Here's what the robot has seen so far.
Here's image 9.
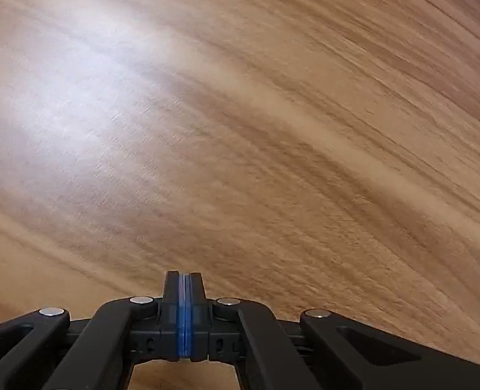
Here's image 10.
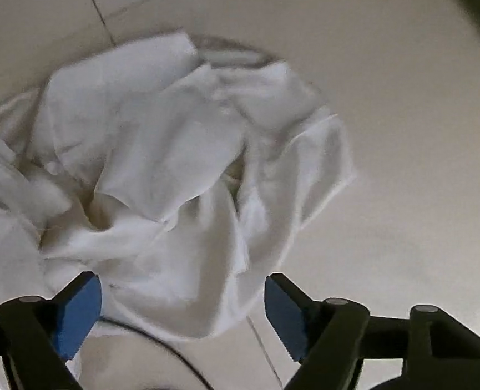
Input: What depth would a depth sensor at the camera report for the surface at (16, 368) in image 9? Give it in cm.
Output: 5.6 centimetres.
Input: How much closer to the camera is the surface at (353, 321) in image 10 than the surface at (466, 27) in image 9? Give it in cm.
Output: 23.9 centimetres.
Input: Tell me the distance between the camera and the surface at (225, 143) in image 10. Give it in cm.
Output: 37.6 centimetres.
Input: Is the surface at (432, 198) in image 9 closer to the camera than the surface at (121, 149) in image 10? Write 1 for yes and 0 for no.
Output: 1
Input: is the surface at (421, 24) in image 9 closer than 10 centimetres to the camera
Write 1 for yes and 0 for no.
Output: 0
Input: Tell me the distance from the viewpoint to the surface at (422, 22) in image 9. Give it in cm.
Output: 30.6 centimetres.
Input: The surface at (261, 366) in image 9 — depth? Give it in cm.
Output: 6.6 centimetres.
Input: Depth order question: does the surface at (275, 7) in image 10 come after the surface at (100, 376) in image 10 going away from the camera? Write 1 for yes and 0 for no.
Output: 1
